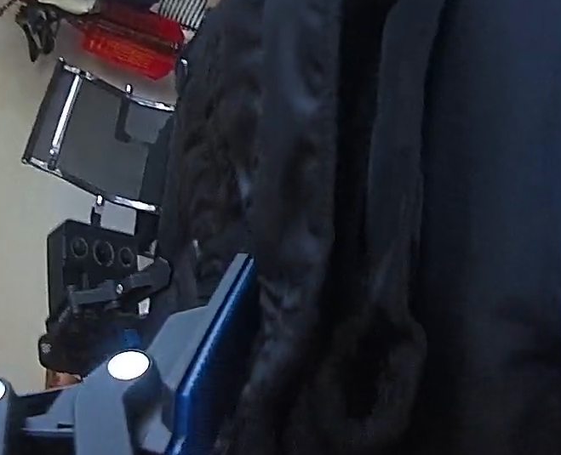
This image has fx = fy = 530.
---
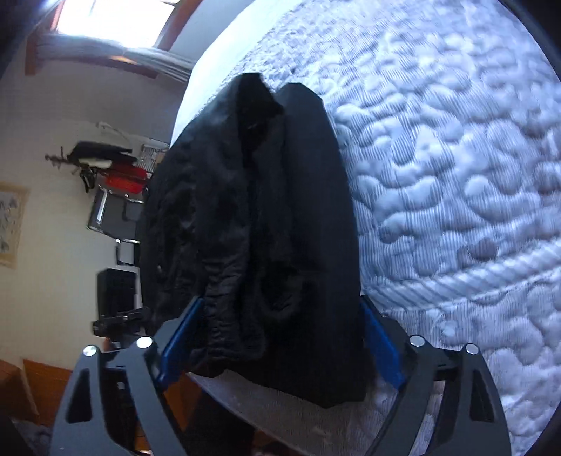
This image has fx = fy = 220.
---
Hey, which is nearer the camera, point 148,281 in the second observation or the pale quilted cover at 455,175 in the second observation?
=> the pale quilted cover at 455,175 in the second observation
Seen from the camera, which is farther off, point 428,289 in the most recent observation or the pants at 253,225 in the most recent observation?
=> the pants at 253,225 in the most recent observation
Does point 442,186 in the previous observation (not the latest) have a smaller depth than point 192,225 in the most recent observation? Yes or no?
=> yes
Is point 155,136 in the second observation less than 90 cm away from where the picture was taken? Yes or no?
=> no
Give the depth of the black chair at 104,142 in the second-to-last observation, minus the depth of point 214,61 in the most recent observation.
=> 124.5 cm
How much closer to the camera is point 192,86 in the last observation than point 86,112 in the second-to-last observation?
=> 94.4 cm
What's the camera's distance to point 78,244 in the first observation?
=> 41.0 cm
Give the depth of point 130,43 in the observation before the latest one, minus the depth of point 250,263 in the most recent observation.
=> 204.3 cm
